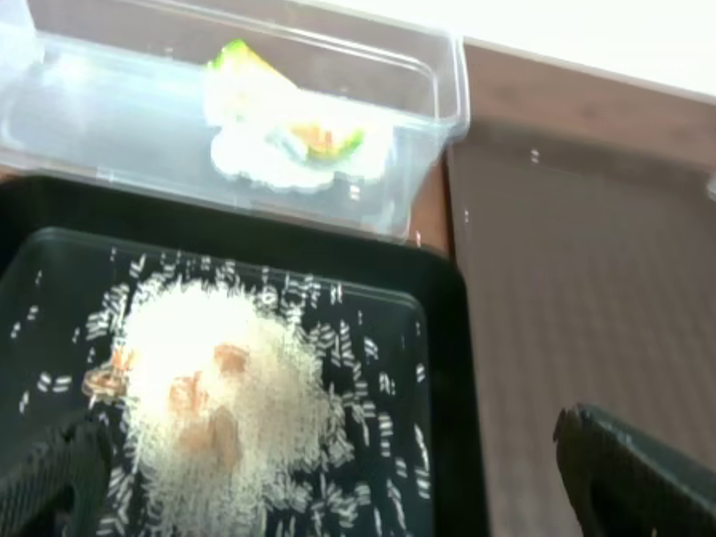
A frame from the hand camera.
**Lateral shift needed to align the end effector with the black tray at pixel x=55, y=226?**
Left: 0.166 m

**How far in front of the end effector tip, along its axis, is the black tray?**
Roughly 0.216 m

